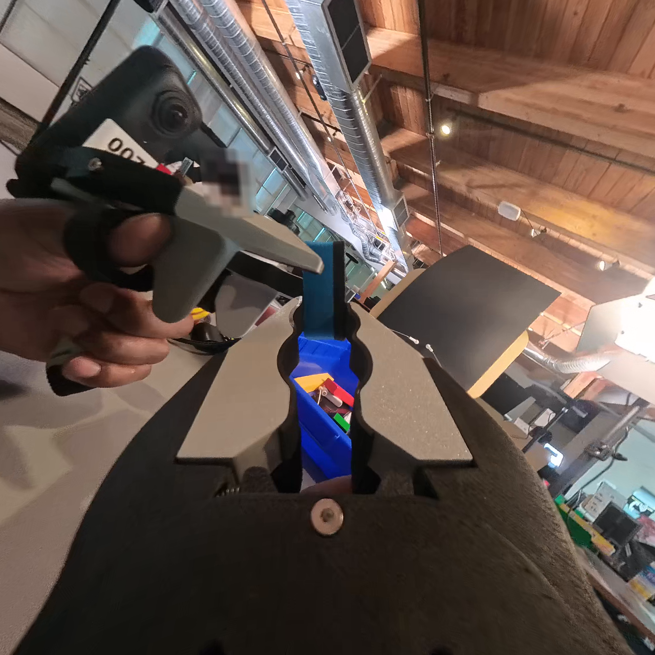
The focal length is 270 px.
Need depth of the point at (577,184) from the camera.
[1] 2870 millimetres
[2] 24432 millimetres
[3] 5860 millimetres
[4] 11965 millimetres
[1] 2870 millimetres
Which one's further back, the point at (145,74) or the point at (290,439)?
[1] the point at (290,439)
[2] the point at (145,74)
[2] the point at (145,74)
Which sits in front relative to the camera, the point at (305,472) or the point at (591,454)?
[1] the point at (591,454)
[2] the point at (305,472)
[2] the point at (305,472)
